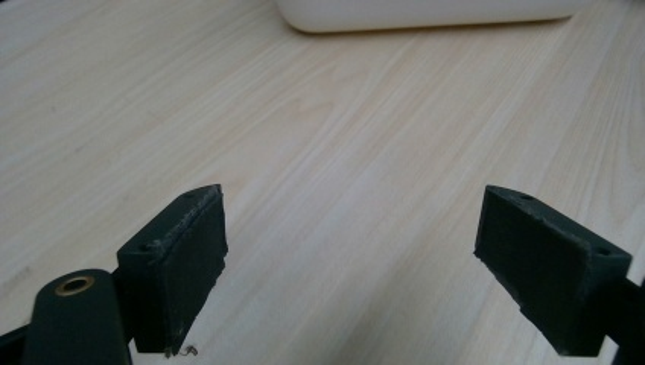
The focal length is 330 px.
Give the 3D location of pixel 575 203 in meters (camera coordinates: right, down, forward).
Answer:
(0.132, 0.011, 0.170)

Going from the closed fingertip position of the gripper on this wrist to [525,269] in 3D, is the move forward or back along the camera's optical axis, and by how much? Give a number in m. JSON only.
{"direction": "back", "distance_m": 0.034}

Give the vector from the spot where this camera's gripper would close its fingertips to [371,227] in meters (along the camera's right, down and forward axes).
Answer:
(0.015, 0.017, 0.057)

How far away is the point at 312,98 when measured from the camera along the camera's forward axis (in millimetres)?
225

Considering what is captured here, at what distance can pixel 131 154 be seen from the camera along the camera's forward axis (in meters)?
0.21

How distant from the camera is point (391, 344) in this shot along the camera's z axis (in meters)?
0.14

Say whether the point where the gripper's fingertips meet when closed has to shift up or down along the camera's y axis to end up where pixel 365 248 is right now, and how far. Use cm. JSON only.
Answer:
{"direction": "down", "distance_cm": 2.6}

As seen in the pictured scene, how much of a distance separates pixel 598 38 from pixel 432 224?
0.690 ft

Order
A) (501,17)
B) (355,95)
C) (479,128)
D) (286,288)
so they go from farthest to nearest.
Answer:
(501,17) > (355,95) > (479,128) > (286,288)

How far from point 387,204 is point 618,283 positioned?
0.12 metres

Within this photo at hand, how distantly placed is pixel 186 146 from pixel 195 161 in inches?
0.59

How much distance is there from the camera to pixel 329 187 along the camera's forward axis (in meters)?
0.18

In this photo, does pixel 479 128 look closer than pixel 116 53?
Yes

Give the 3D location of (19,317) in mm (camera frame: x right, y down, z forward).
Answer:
(-141, 63, 153)

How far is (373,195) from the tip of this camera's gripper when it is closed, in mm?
70

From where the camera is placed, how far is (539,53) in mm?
237

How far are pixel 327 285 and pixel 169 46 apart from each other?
0.776ft

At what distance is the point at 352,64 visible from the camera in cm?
24.3

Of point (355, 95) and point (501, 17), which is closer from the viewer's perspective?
point (355, 95)

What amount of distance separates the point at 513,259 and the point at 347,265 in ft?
0.29

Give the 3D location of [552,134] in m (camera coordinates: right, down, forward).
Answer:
(0.139, -0.028, 0.196)

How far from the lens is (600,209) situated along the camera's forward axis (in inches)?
6.58

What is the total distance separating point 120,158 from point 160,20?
161 mm

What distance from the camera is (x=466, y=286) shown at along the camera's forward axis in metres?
0.15

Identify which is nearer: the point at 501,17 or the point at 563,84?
the point at 563,84

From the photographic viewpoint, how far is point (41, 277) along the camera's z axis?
16.5cm

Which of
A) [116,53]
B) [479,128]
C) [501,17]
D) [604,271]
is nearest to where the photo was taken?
[604,271]
